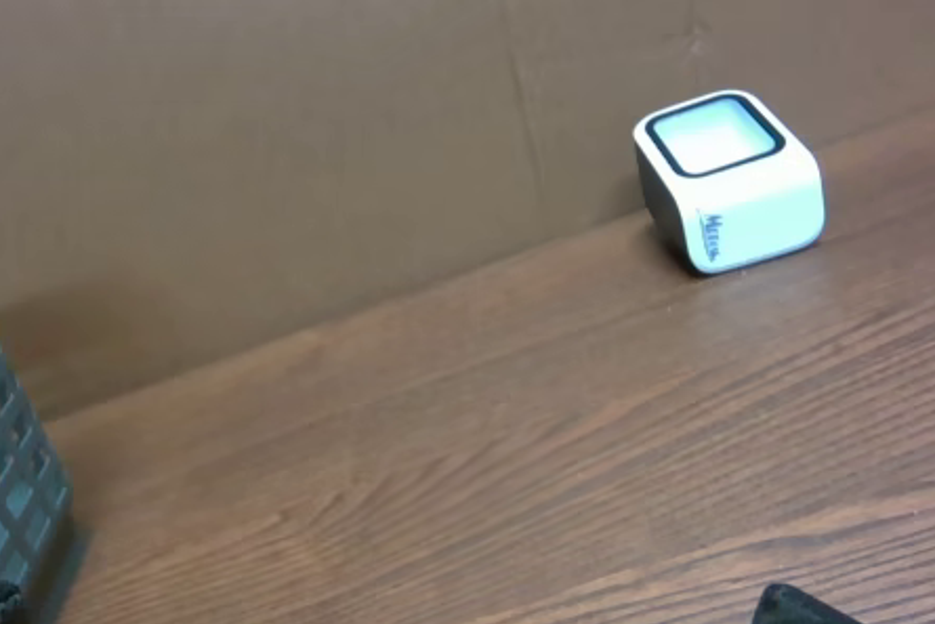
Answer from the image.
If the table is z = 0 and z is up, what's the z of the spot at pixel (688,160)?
0.071 m
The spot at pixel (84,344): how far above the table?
0.053 m
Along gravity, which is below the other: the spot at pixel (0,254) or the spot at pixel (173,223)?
the spot at pixel (173,223)
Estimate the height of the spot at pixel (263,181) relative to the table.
0.133 m
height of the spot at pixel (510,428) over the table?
0.000 m
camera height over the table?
0.241 m
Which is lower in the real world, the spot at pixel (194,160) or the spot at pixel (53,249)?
the spot at pixel (53,249)
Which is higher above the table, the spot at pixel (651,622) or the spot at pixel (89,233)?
the spot at pixel (89,233)
